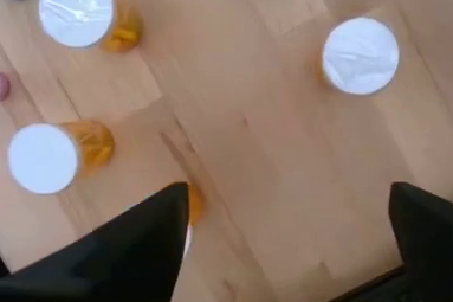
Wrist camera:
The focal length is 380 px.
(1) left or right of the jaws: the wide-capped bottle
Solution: right
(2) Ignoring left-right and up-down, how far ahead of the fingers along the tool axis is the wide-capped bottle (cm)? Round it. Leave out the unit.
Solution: 13
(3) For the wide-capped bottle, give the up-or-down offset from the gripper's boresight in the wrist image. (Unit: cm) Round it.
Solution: up: 2
